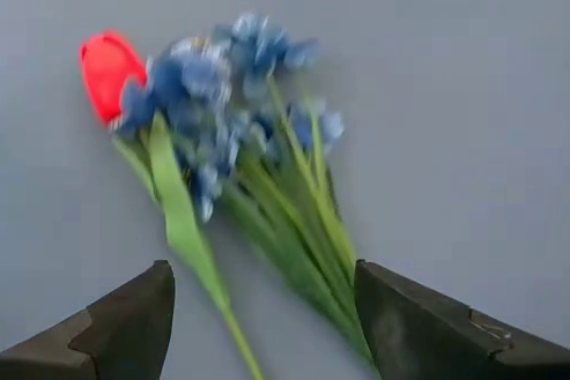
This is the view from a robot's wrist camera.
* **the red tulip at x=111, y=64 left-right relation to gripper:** Left
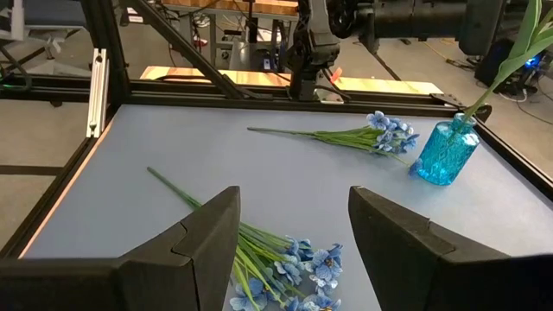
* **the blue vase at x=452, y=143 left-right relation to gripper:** Right
